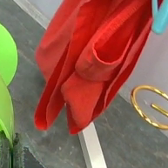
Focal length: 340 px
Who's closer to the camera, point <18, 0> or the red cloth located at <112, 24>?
red cloth located at <112, 24>
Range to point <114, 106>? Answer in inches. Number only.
30
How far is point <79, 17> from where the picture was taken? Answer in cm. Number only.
40
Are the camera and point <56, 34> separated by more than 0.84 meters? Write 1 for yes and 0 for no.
0
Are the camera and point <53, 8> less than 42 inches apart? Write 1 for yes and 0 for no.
1
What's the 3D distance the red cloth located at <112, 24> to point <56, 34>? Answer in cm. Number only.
22
